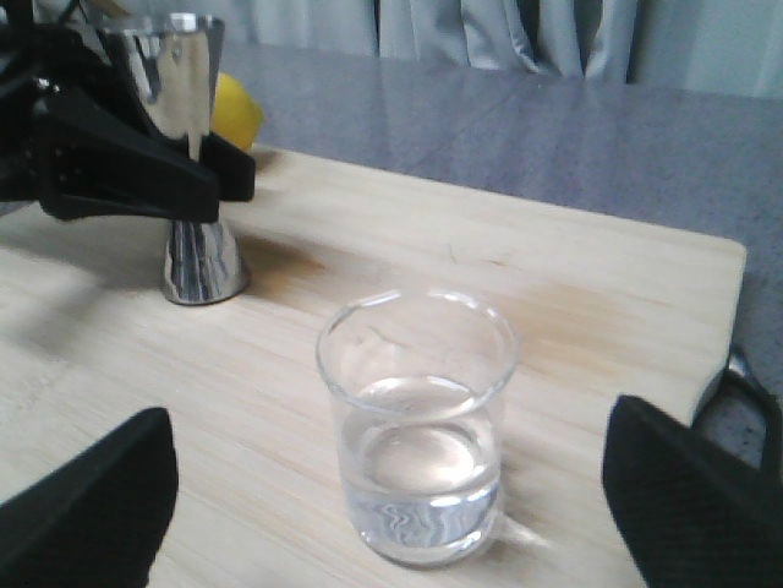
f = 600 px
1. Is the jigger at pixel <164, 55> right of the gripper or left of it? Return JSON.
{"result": "left"}
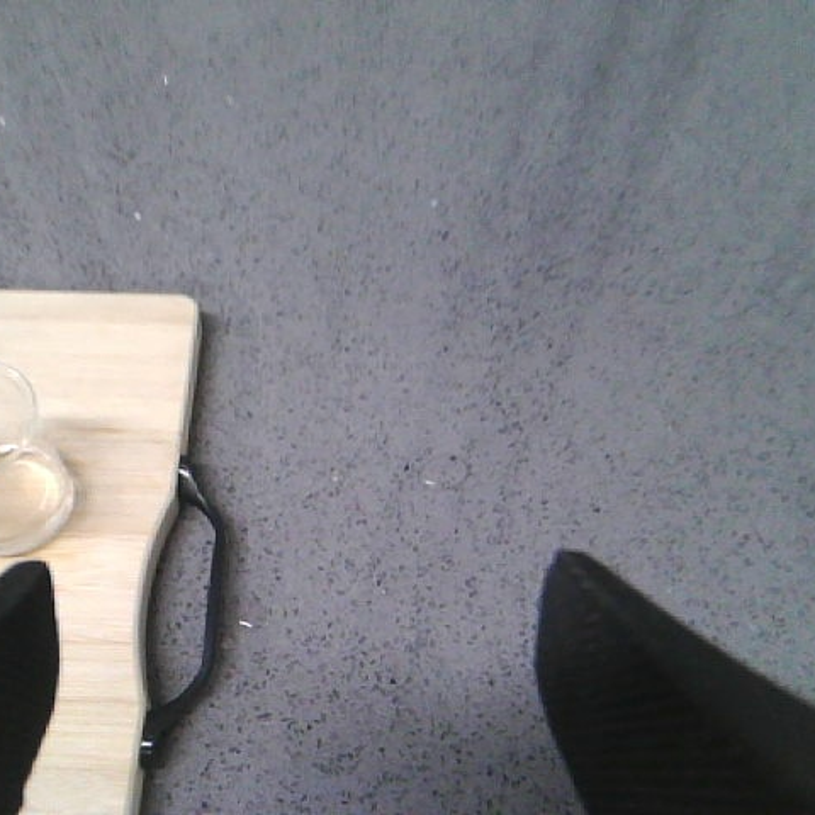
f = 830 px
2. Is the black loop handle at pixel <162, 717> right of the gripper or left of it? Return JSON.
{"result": "left"}
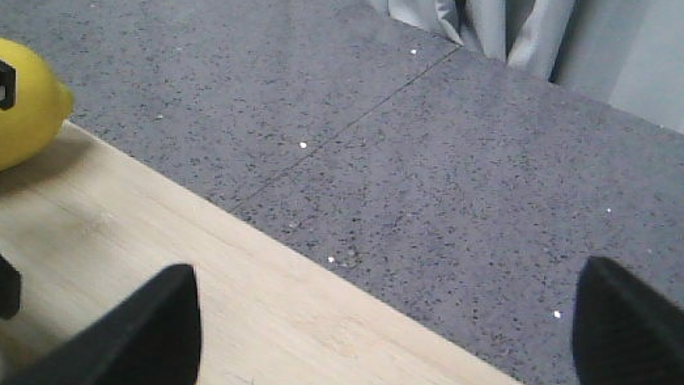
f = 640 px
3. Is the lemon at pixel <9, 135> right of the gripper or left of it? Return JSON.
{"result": "left"}
